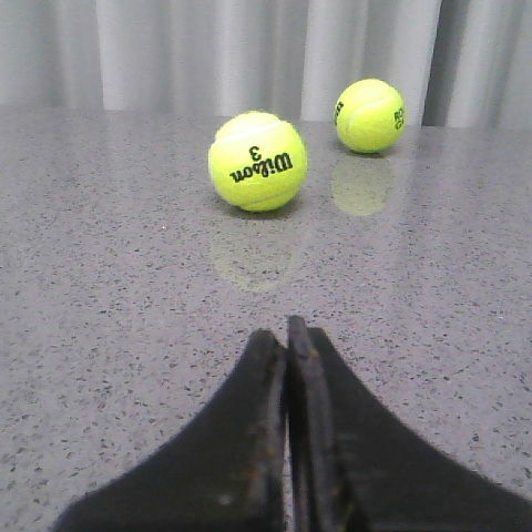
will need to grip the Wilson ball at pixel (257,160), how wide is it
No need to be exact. 3 in
